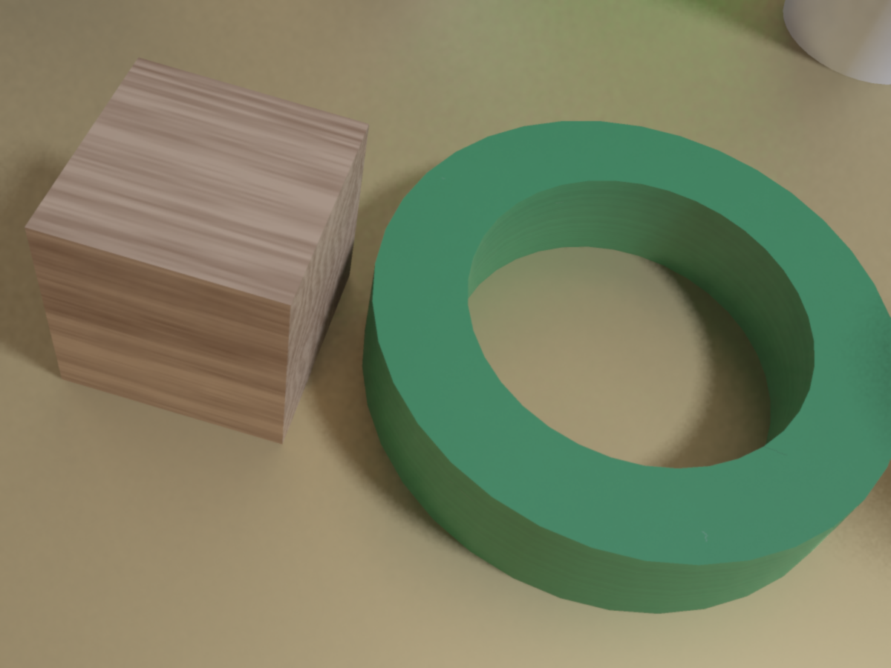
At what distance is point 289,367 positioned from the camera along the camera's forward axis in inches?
8.04

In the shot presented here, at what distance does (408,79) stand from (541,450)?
13.3cm

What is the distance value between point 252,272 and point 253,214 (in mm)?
14

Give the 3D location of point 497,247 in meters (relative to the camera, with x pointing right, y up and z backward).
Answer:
(0.012, 0.020, -0.251)

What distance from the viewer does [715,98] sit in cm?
31.3

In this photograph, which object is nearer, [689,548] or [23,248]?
[689,548]

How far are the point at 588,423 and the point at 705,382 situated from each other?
32mm

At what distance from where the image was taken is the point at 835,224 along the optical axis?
0.289 meters

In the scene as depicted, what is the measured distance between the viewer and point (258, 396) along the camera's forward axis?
212 millimetres

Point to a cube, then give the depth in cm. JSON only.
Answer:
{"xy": [200, 247], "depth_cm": 19.0}

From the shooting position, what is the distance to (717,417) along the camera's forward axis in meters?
0.246

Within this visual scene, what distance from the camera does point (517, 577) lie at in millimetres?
214

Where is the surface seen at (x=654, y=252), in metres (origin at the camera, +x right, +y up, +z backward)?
(0.052, 0.020, -0.269)

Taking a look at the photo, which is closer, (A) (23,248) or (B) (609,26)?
(A) (23,248)

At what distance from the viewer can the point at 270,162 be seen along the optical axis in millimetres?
205

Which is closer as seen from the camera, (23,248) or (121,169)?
(121,169)

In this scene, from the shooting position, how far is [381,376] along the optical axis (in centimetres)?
21.7

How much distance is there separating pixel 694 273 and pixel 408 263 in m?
0.080
